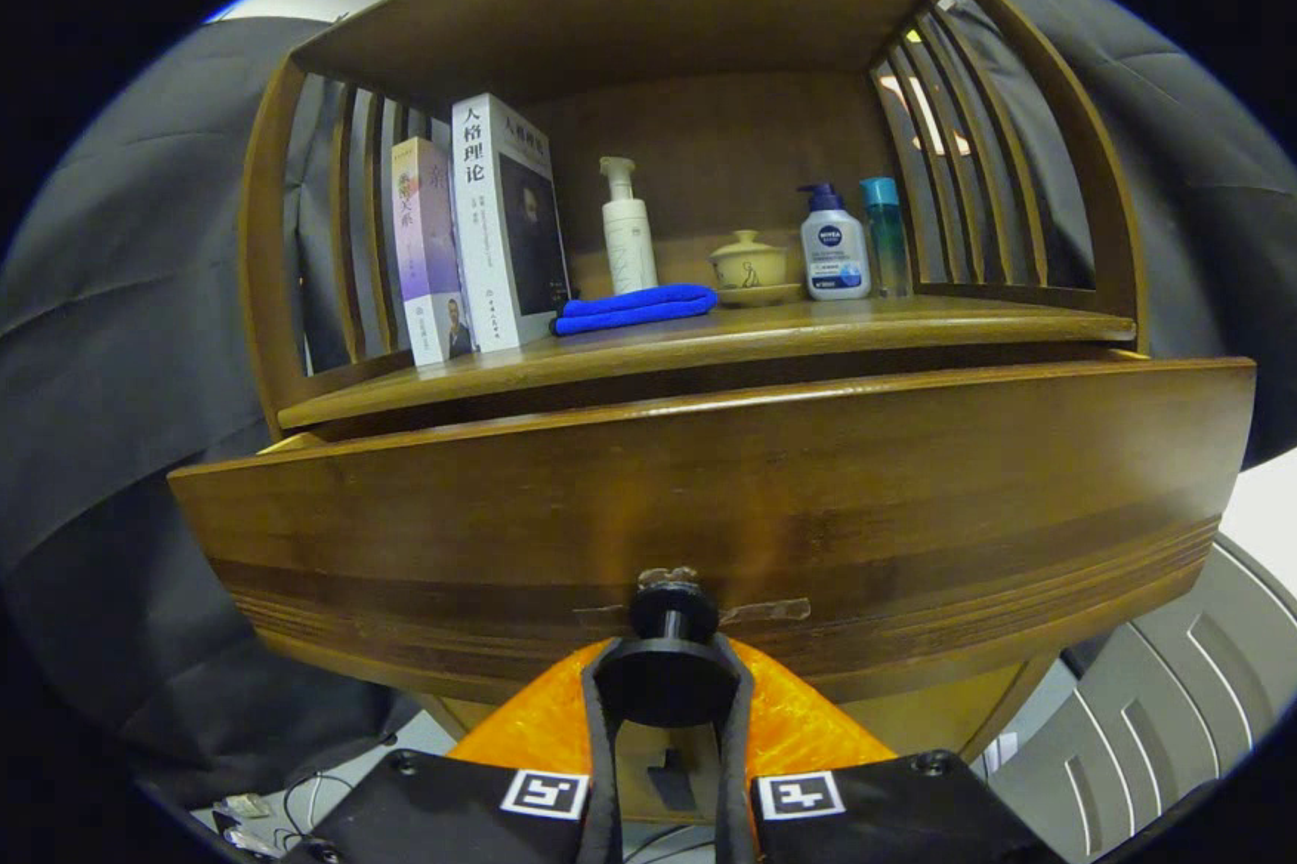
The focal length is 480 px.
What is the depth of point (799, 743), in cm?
8.2
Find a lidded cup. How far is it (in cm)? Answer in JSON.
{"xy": [749, 264], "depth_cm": 39.2}
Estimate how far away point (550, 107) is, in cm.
43.1
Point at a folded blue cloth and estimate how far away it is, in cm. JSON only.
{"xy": [633, 308], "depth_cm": 37.3}
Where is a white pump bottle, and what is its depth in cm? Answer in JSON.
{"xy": [627, 228], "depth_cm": 40.1}
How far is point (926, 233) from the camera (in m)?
0.415
